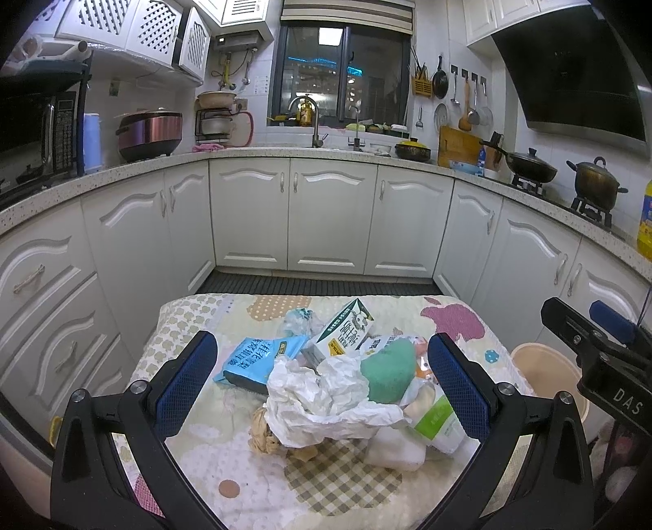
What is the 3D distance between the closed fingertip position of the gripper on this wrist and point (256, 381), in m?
0.14

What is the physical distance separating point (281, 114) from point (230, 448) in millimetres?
1974

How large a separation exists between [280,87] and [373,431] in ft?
6.88

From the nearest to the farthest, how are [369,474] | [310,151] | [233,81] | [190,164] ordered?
[369,474]
[190,164]
[310,151]
[233,81]

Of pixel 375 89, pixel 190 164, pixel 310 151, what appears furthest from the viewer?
pixel 375 89

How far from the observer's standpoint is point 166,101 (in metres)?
1.12

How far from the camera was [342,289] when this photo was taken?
1.46 m

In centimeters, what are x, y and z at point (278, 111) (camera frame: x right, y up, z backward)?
(-33.8, 119.7, -163.5)

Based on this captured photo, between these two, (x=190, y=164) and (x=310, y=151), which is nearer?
(x=190, y=164)

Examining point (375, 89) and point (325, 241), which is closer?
point (325, 241)

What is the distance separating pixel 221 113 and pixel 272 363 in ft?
5.90

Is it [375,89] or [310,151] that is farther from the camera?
[375,89]

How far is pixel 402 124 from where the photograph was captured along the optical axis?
1.68 meters

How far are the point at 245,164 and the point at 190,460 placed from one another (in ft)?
4.29

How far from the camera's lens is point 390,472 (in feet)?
0.61

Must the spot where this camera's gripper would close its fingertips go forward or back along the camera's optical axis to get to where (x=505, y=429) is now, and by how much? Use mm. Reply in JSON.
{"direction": "back", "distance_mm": 85}

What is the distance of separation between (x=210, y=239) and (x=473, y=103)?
6.478ft

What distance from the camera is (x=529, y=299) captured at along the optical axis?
678mm

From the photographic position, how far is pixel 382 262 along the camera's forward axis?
1498mm

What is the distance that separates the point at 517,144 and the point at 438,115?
611mm

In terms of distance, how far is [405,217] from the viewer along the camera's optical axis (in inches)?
53.41

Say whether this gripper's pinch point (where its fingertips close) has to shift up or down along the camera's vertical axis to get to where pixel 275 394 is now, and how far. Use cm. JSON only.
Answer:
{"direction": "down", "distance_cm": 7.6}

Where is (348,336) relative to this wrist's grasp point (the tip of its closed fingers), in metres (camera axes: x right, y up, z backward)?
(0.034, -0.056, -0.191)

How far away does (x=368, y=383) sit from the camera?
0.682 ft

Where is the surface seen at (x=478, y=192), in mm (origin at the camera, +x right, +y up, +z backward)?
(762, 371, -1020)

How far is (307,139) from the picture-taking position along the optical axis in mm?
1615

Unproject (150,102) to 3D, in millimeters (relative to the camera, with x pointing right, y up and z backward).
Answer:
(-1017, 979, -977)
